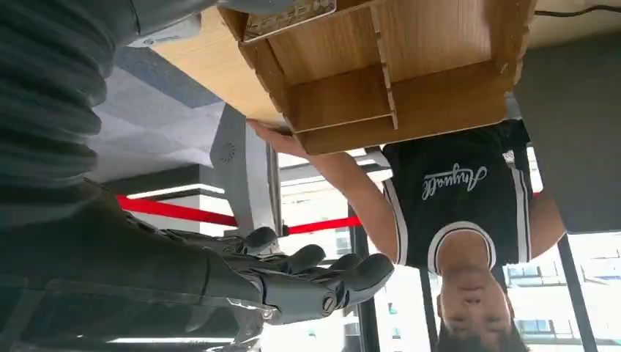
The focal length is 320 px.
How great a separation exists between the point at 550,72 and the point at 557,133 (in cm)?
9.0

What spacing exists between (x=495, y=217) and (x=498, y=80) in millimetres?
738

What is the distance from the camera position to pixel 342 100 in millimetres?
308

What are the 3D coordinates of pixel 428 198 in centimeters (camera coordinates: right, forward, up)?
(35.1, 94.3, -6.0)

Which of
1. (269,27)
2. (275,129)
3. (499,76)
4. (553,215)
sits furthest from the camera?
(553,215)

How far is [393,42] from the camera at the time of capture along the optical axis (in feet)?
0.93

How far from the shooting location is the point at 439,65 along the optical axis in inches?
11.88

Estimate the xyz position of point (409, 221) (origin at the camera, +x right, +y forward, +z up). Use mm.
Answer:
(296, 948, -131)

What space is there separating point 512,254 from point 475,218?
13.9cm

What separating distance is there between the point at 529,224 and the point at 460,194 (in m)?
0.20

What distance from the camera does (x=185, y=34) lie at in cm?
30.6

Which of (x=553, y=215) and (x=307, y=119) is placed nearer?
(x=307, y=119)

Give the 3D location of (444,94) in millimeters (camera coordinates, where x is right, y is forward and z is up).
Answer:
(128, 301, 80)

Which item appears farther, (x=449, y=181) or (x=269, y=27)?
(x=449, y=181)

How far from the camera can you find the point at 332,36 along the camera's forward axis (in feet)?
0.93

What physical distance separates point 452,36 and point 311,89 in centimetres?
13.7

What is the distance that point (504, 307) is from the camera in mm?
781

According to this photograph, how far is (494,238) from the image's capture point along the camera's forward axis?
2.936ft

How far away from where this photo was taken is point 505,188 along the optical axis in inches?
35.89

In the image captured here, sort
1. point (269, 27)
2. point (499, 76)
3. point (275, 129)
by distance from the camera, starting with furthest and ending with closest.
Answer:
point (275, 129) → point (499, 76) → point (269, 27)

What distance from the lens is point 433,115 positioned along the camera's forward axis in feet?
0.99

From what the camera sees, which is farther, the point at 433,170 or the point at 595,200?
the point at 433,170

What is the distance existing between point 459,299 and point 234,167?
102.4 centimetres
